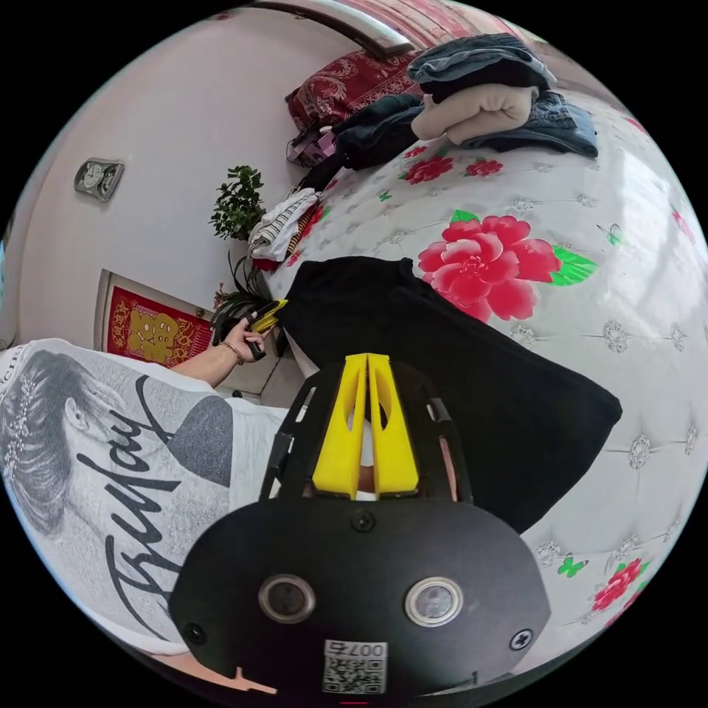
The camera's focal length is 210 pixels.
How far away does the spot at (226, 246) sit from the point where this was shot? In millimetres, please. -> 1134 mm
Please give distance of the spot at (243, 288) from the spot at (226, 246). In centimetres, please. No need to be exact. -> 34 cm
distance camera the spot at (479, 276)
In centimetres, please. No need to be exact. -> 22 cm
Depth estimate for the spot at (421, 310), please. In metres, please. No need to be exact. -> 0.25 m
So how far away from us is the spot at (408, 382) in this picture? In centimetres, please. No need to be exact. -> 10 cm
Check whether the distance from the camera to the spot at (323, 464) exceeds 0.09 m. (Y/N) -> N
